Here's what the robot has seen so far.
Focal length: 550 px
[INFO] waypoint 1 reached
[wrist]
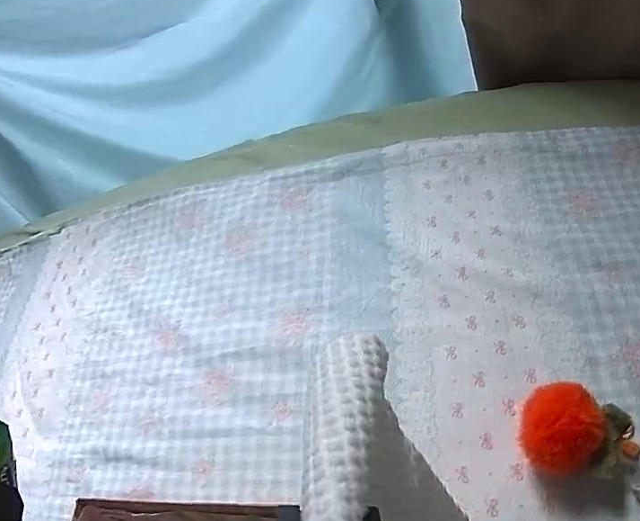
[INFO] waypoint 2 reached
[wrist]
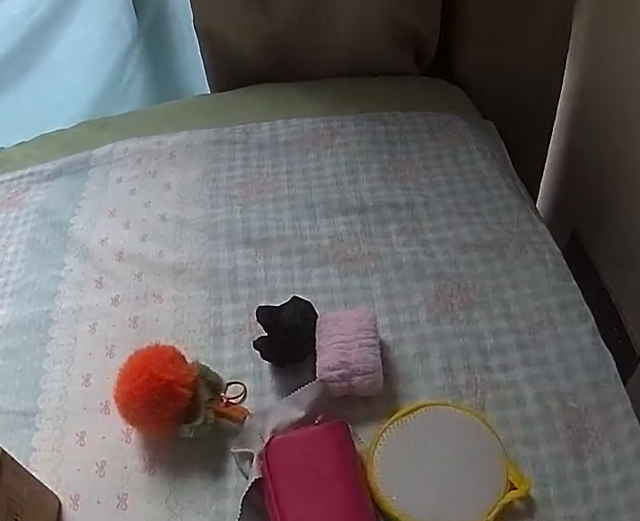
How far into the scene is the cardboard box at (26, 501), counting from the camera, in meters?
0.349 m.

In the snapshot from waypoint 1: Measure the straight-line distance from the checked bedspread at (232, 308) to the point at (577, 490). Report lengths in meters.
0.430 m.

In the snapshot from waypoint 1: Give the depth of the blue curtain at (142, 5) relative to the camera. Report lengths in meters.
0.917 m.

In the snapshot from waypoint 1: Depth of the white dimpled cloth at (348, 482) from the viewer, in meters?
0.106 m.

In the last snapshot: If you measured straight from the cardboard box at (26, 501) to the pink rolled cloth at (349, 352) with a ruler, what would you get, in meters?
0.283 m.

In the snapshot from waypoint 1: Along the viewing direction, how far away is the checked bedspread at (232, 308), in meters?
0.651 m.

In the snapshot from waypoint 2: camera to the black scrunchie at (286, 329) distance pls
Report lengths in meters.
0.450 m.

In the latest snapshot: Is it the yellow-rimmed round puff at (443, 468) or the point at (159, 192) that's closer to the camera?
The yellow-rimmed round puff at (443, 468).

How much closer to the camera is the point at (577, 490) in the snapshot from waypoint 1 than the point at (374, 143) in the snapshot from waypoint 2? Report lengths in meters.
0.297 m.

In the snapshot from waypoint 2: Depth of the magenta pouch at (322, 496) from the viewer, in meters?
0.351 m.

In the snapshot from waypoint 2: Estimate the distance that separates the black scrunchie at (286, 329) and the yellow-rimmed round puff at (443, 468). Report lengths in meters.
0.169 m.

